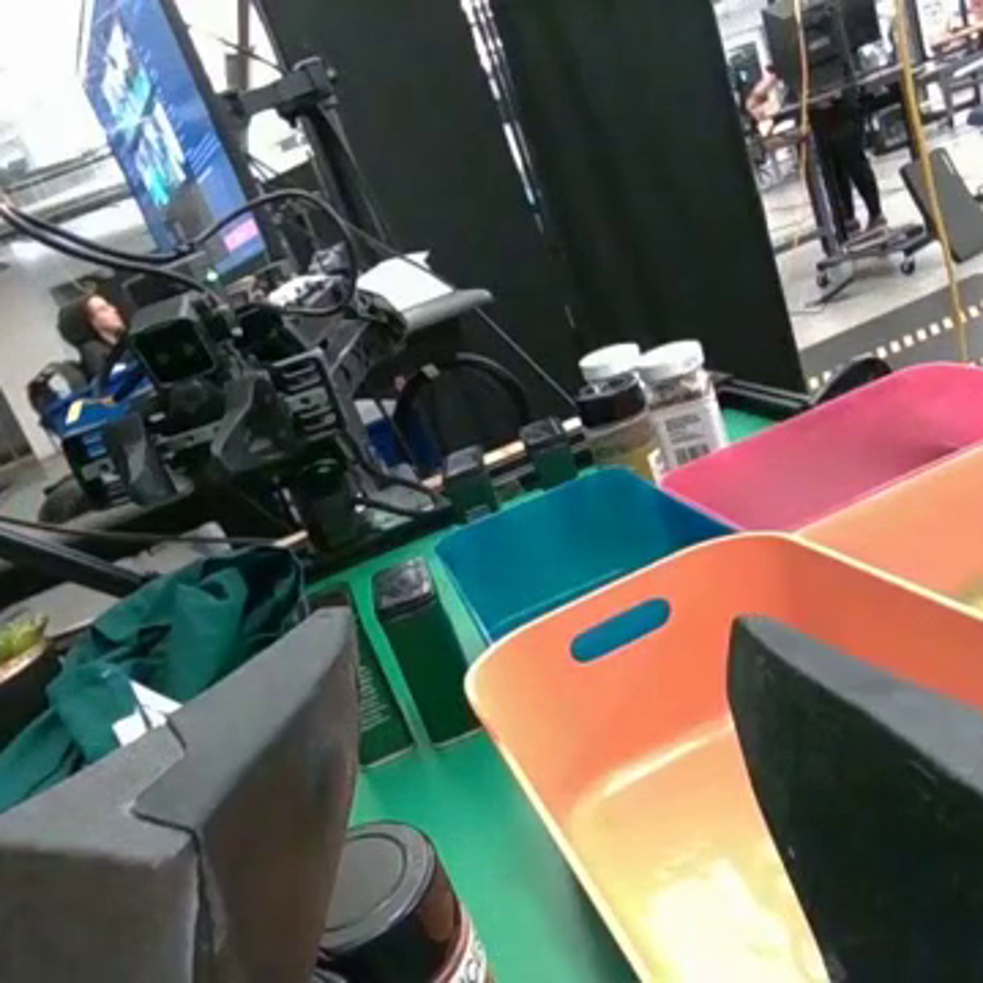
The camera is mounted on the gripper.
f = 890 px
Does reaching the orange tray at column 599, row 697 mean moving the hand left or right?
Right, that's it.

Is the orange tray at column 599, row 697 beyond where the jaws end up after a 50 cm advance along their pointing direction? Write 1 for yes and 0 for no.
0

